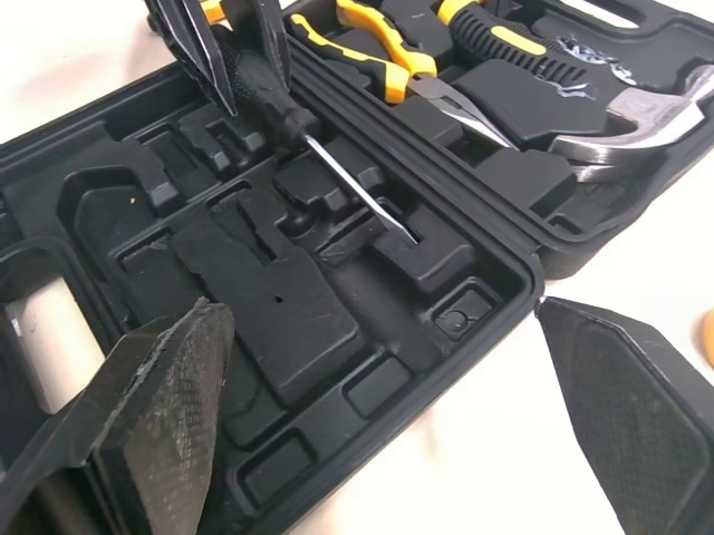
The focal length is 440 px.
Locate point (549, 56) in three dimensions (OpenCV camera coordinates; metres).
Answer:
(0.106, -0.119, 0.242)

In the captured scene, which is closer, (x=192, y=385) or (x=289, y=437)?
(x=192, y=385)

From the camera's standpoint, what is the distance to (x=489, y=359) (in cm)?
17.6

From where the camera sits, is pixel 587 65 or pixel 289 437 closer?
pixel 289 437

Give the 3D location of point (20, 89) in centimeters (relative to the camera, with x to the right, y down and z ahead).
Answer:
(-23.0, -12.3, 29.8)

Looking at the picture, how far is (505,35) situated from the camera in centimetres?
24.9

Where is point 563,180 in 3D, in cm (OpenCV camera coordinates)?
(9.5, -4.1, 20.1)

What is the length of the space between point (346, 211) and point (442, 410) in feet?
0.32

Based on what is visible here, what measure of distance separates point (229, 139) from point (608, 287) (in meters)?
0.20

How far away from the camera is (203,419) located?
7.9cm

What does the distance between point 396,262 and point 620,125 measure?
0.465 feet

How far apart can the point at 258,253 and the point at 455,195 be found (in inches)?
3.60

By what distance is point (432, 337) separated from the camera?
17.3 centimetres

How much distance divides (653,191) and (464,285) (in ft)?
0.31

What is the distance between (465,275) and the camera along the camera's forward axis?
0.19m

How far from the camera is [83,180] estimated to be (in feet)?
0.73

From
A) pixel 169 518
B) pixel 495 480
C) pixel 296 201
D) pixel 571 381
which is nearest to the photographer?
pixel 169 518

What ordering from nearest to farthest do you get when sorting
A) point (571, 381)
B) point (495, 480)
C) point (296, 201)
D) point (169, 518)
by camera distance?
point (169, 518) < point (571, 381) < point (495, 480) < point (296, 201)

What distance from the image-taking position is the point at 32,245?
19.1 centimetres

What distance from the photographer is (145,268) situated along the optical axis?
19.8 cm

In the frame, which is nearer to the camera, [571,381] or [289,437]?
[571,381]

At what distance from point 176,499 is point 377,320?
0.12m

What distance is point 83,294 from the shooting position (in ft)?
0.57
